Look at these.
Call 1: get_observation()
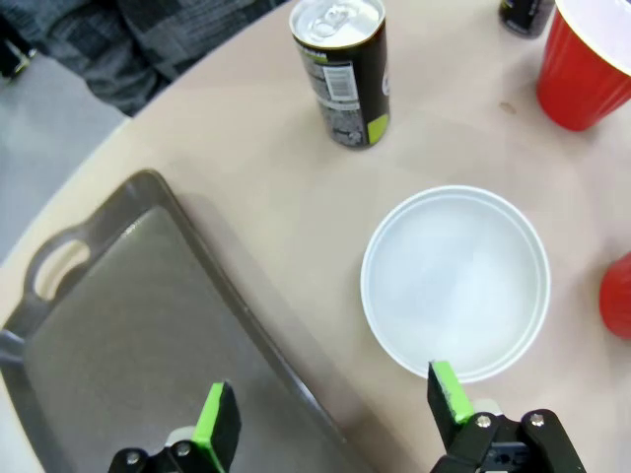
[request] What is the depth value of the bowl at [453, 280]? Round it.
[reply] The depth is 22 centimetres.
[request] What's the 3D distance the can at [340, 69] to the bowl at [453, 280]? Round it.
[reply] Close to 15 centimetres.
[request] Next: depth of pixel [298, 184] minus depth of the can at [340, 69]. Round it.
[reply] I'd say 8 centimetres.
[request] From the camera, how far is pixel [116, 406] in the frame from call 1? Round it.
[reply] Depth: 23 centimetres.
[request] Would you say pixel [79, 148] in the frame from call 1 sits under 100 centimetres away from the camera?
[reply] No
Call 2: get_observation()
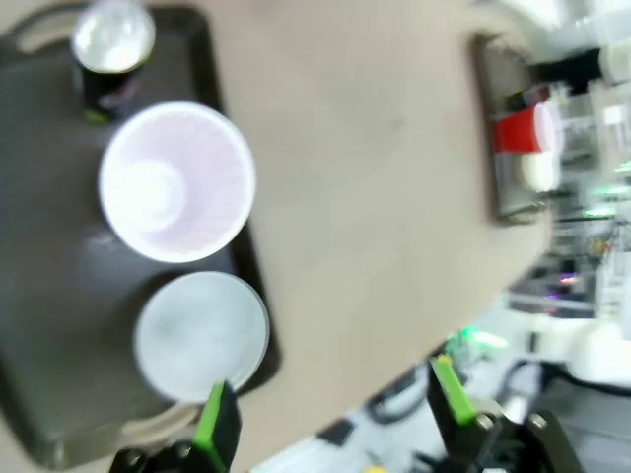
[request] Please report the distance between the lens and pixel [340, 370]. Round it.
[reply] 45 centimetres.
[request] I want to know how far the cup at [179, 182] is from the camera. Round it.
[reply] I'd estimate 29 centimetres.
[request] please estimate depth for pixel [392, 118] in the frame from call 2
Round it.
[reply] I'd estimate 48 centimetres.
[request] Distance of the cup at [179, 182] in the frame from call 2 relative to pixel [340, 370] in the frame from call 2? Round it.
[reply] Around 31 centimetres, point to point.
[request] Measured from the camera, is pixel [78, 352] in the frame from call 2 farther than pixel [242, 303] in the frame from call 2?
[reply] No
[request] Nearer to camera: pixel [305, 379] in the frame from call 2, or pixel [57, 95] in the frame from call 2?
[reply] I'd say pixel [57, 95] in the frame from call 2.
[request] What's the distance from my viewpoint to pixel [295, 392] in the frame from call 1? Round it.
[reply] Maybe 22 centimetres.
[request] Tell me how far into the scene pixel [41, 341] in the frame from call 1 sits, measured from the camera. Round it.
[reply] 25 centimetres.
